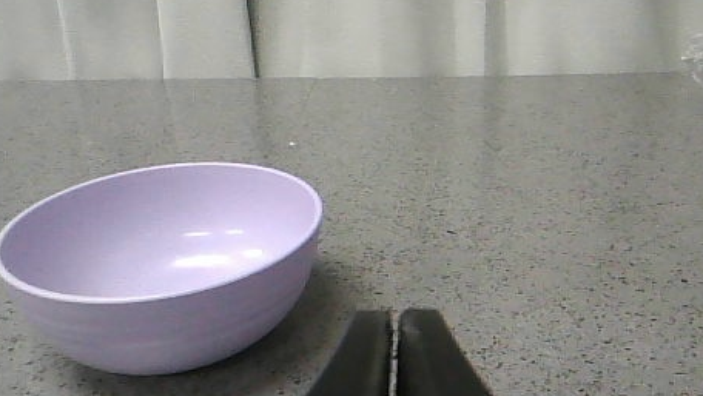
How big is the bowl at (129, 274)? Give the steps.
Real size ≈ 11.0 cm
Edges: (14, 293), (314, 246)
Size in pixels = √((314 - 14)² + (293 - 246)²) = 304 px
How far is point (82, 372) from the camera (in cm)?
32.6
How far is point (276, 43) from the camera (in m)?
0.789
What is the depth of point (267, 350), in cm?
33.5
